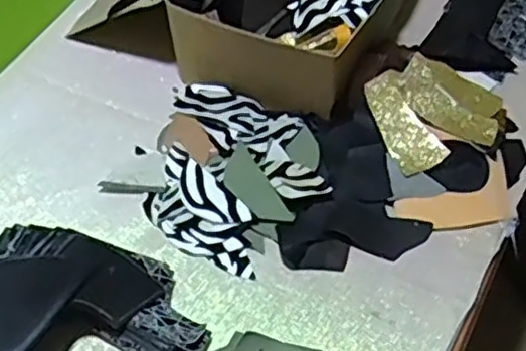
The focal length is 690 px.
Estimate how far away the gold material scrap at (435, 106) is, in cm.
77.4
